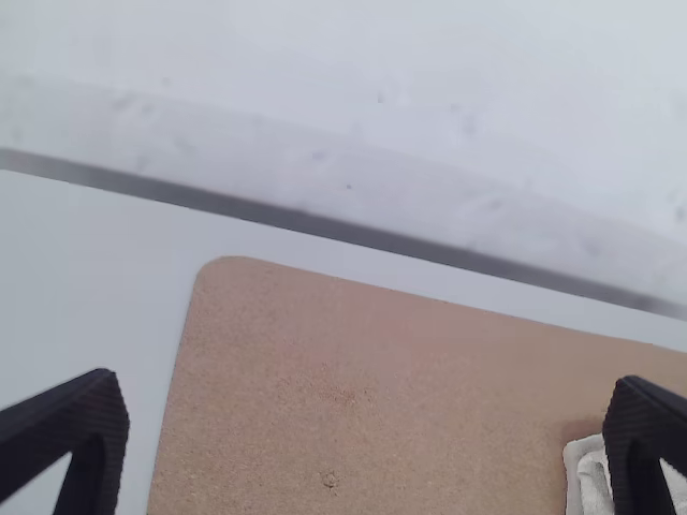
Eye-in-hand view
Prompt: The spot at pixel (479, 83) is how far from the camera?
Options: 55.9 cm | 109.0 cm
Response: 55.9 cm

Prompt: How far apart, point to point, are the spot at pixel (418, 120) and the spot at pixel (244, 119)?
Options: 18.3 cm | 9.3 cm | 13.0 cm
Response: 18.3 cm

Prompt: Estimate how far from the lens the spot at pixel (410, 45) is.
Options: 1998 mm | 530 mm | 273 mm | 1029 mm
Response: 530 mm

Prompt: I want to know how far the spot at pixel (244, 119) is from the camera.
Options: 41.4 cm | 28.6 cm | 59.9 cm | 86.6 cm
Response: 59.9 cm

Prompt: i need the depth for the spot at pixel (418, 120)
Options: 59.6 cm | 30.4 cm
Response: 59.6 cm

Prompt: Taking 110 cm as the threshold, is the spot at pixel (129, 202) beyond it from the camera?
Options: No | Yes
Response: No

